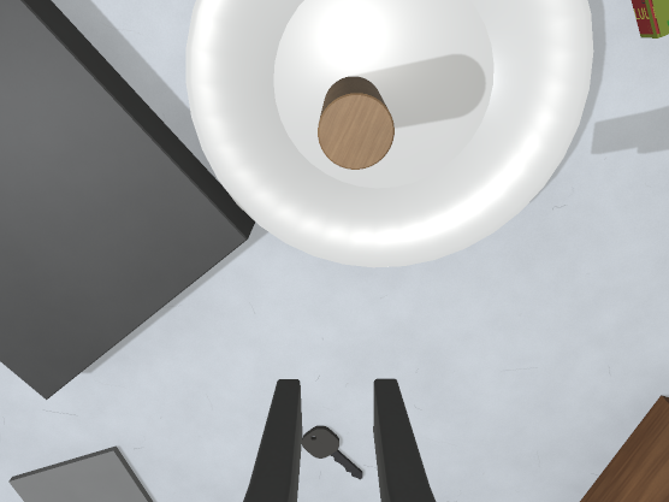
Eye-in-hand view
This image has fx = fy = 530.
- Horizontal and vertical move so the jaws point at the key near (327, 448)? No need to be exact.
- Approximately 0 centimetres to the left and 18 centimetres down.
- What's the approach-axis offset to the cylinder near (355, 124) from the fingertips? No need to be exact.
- Still 11 centimetres.
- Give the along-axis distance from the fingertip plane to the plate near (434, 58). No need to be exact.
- About 18 centimetres.
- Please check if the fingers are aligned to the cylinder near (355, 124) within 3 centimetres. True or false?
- False.
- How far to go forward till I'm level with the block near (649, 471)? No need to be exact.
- 17 centimetres in the pointing direction.
